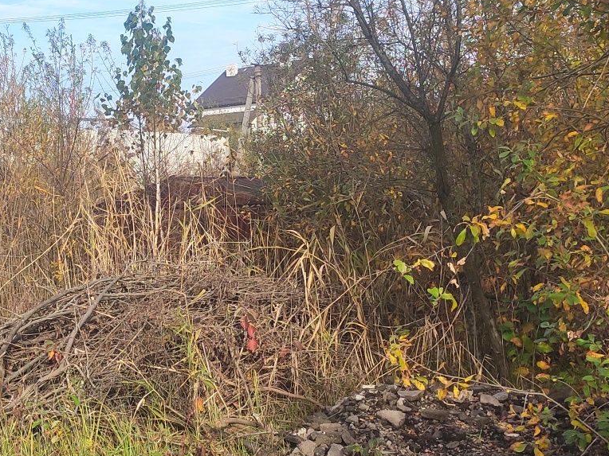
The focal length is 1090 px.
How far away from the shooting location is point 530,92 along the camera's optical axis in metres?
5.32

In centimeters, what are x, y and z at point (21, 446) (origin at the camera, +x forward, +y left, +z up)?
(585, 156, -121)

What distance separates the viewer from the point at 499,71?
265 inches

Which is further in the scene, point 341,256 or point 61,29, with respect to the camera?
point 61,29

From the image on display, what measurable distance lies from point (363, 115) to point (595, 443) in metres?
3.48

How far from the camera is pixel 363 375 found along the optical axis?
6946 mm

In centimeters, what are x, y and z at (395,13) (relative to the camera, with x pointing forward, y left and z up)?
(749, -60, 143)

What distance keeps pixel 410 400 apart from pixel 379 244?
1838 millimetres

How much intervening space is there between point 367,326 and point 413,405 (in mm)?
1010

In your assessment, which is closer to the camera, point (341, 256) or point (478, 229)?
point (478, 229)

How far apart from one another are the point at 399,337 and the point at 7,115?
408cm

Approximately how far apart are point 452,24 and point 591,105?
1826 mm

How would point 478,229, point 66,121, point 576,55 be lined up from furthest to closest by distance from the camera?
point 66,121, point 576,55, point 478,229

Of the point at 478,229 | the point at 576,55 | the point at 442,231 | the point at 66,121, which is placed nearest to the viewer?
the point at 478,229

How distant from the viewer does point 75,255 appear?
316 inches

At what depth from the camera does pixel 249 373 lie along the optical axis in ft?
21.6

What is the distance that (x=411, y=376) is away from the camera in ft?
17.0

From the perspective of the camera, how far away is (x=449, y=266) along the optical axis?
199 inches

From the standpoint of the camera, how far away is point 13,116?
9.09 metres

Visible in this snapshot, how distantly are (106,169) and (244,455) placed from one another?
3.67 metres

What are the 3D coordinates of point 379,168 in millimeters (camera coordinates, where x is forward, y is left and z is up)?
(7954, -529, 425)

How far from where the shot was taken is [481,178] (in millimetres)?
7412
